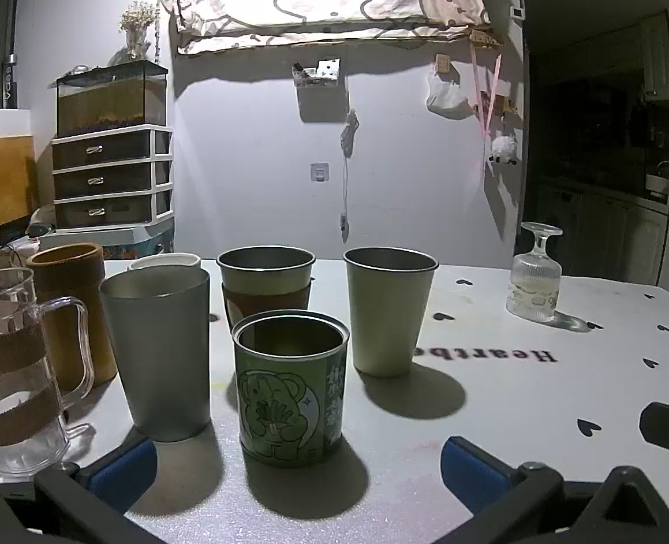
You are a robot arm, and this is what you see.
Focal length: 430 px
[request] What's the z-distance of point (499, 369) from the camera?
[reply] 39.2 centimeters
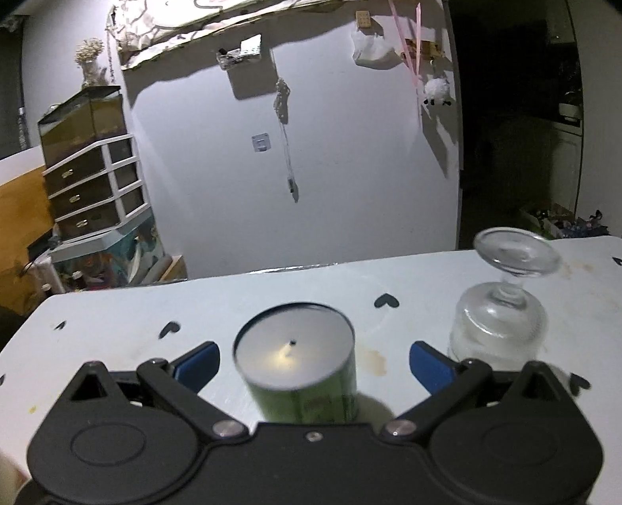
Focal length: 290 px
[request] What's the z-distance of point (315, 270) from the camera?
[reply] 37.6 centimeters
